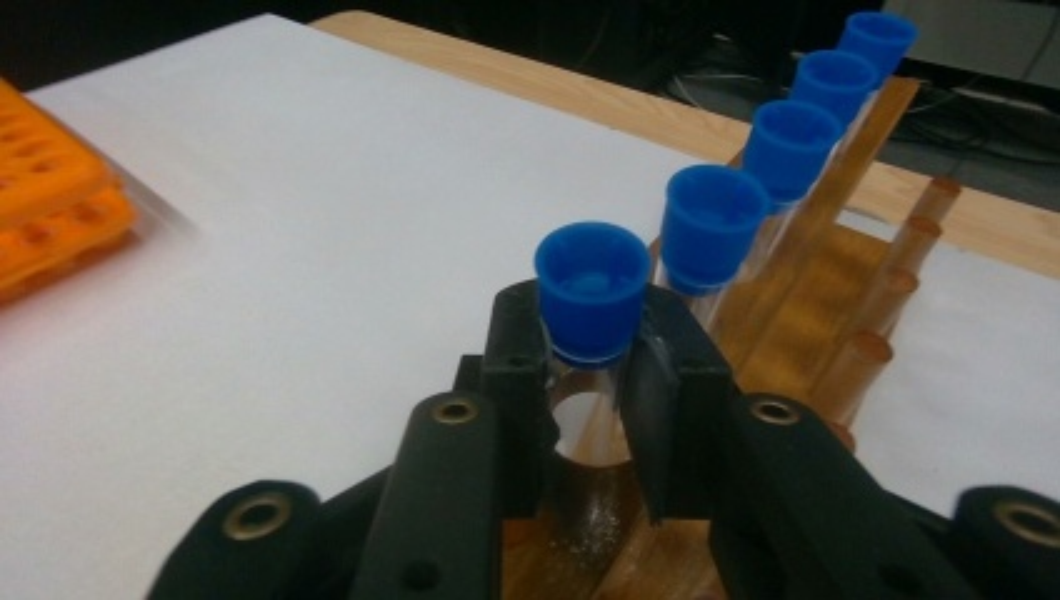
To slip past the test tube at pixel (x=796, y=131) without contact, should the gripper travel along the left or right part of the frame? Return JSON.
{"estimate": "left"}
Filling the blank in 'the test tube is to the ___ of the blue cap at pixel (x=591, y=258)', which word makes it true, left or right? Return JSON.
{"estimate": "right"}
